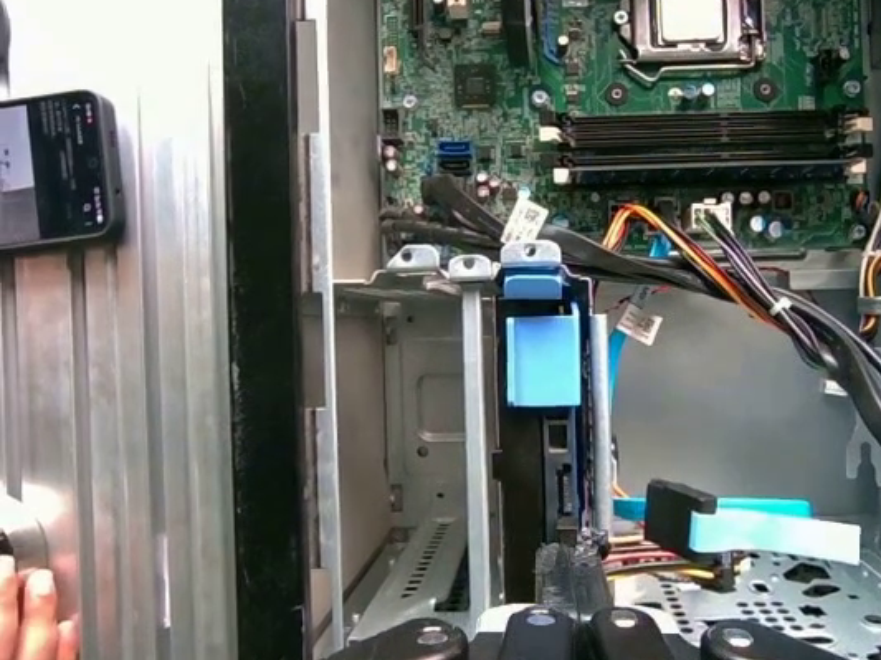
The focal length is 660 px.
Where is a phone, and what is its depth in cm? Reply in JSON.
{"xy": [52, 169], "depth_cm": 34.0}
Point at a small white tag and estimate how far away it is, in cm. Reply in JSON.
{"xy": [524, 219], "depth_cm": 25.7}
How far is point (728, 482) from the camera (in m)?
0.346
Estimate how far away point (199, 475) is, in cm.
35.0
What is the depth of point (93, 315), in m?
0.351
